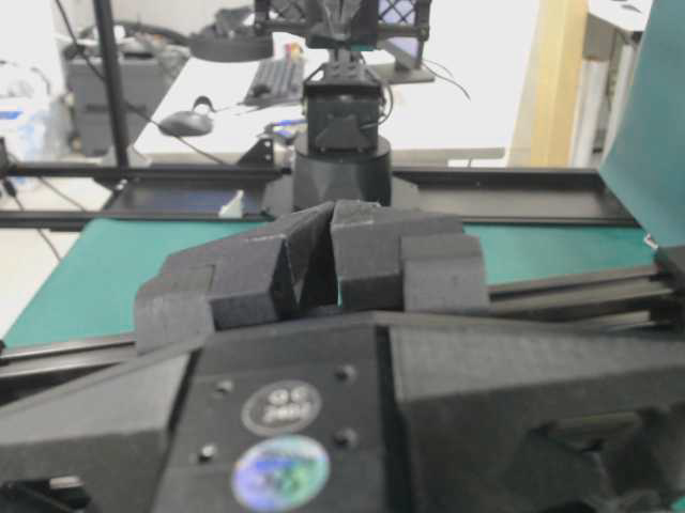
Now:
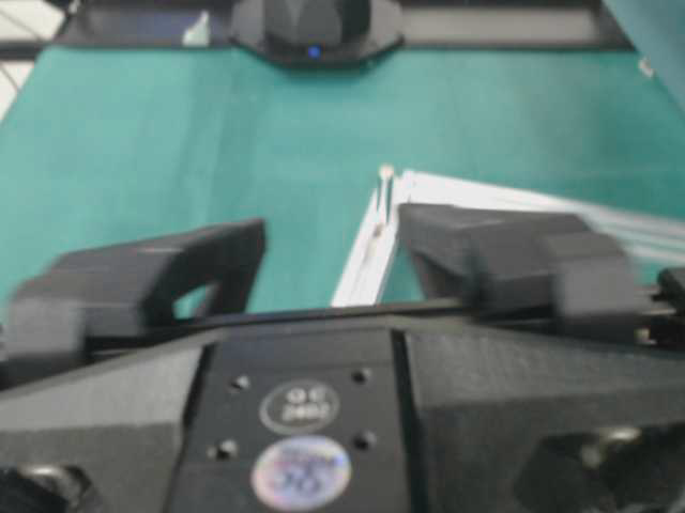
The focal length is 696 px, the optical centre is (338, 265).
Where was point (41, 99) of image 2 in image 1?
[85, 261]
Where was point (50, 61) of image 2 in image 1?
[97, 229]
